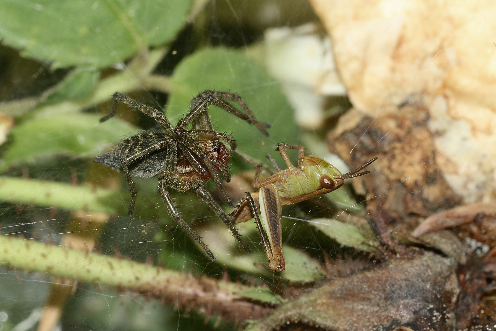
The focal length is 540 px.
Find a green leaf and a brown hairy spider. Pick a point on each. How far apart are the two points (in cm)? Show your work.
Green leaf: pixel (241, 84), depth ~ 6.7 cm
Brown hairy spider: pixel (181, 154), depth ~ 5.6 cm
Offset in the image plane ~ 1.1 cm
Depth offset = 6.7 - 5.6 = 1.1 cm
Straight-line distance = sqrt(offset in the image plane**2 + depth offset**2) = sqrt(1.1**2 + 1.1**2) = 1.6 cm
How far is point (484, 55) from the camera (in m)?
0.054
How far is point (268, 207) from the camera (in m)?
0.048
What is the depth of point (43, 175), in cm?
6.2
